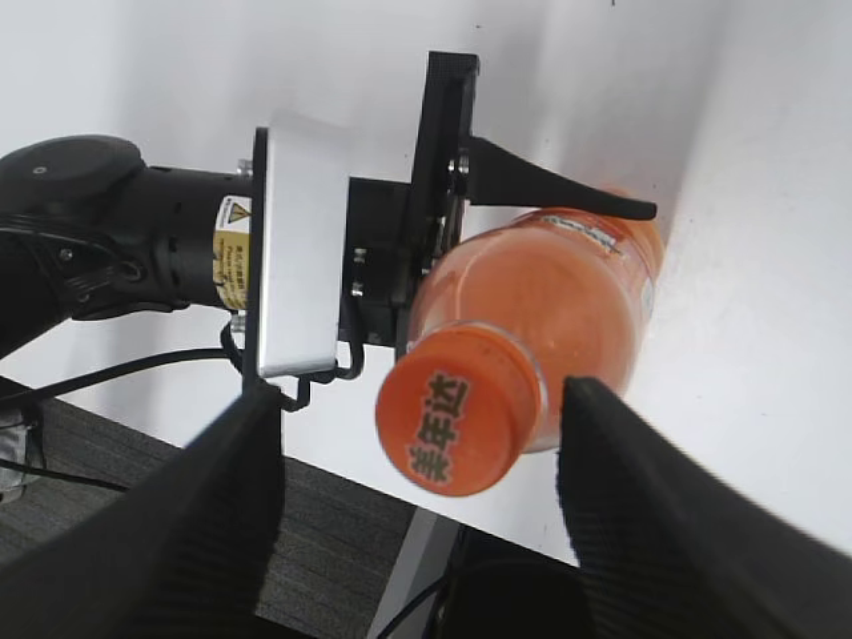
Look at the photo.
Q1. i wonder if the cap at x=459, y=406 is wider than 2 cm
Write 1 for yes and 0 for no.
A1. 1

Q2. Now find how far the label at x=232, y=232 is from the cap at x=459, y=406. Measure in cm. Round it. Leave out the unit.
A2. 15

Q3. Given the cap at x=459, y=406 and the label at x=232, y=232, return the one farther from the camera.
A3. label

